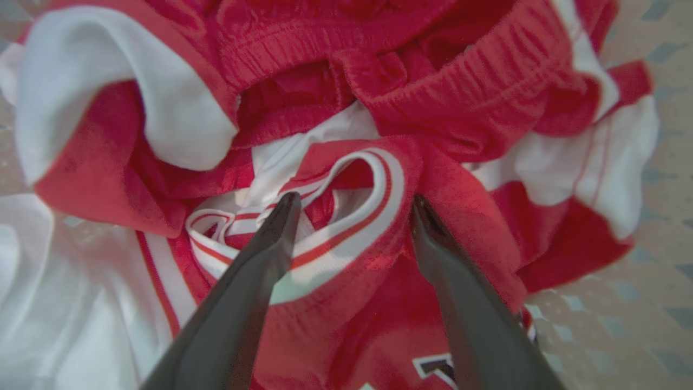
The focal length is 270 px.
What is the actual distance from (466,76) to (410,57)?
0.039 m

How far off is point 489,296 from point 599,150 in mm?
65

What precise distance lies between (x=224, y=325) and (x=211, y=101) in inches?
2.93

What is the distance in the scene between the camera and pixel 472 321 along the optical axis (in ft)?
0.201

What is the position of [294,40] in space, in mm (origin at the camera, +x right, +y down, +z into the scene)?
(-21, -59, 106)

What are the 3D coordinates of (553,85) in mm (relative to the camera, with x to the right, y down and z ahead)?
(64, -32, 80)

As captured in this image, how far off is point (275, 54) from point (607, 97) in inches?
4.49

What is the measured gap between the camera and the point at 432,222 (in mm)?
88

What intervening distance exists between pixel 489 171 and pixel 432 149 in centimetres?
2.6

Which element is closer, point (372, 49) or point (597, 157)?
point (597, 157)

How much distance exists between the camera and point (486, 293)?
64 millimetres

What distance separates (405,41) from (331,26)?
0.104 ft

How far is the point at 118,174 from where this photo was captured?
0.280 feet

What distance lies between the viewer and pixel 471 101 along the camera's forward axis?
3.37 inches

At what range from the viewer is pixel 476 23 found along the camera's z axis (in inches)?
3.98

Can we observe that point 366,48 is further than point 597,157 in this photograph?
Yes

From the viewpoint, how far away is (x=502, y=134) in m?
0.091

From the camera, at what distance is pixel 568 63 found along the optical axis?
0.248 feet

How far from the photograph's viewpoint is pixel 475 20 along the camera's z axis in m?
0.101

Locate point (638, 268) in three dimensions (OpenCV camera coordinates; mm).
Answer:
(100, 28, 85)

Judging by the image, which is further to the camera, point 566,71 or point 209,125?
point 209,125
